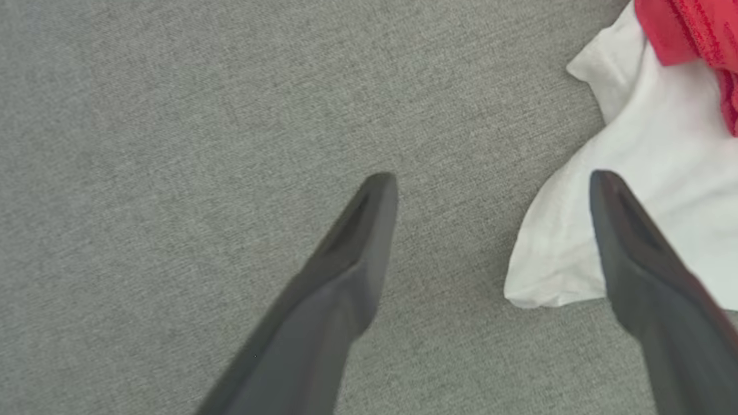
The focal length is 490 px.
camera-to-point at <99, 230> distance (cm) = 22.4
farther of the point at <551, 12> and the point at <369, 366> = point at <369, 366>
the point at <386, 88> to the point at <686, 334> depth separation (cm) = 13.1
